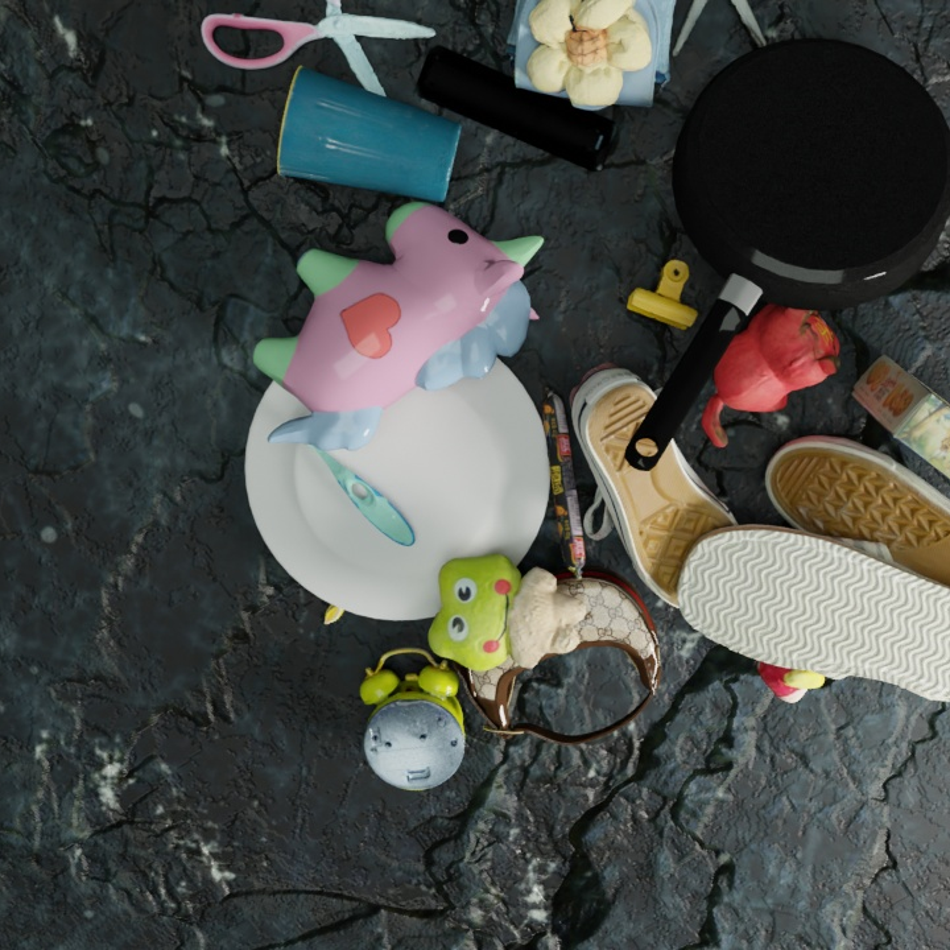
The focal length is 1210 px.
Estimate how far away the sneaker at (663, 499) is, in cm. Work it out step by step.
Opposite edges: (599, 366), (673, 605)
True size across the line of sight: about 19.5 cm
Size in the image = sqrt((673 - 599)^2 + (605 - 366)^2) = 250 px
Depth = focal length * true size / size in the image = 1210 * 19.5 / 250 = 94.4 cm
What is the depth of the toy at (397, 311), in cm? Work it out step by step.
Opposite edges: (284, 388), (541, 236)
True size across the line of sight: about 22.0 cm
Size in the image = sqrt((541 - 284)^2 + (388 - 236)^2) = 299 px
Depth = focal length * true size / size in the image = 1210 * 22.0 / 299 = 89.0 cm
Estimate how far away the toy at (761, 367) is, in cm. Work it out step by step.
Opposite edges: (701, 424), (835, 333)
True size across the line of sight: about 12.2 cm
Size in the image = sqrt((835 - 701)^2 + (424 - 333)^2) = 162 px
Depth = focal length * true size / size in the image = 1210 * 12.2 / 162 = 91.1 cm
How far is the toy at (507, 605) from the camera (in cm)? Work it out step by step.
Opposite edges: (437, 613), (587, 612)
True size across the line of sight: about 11.5 cm
Size in the image = sqrt((587 - 437)^2 + (613 - 612)^2) = 150 px
Depth = focal length * true size / size in the image = 1210 * 11.5 / 150 = 92.8 cm
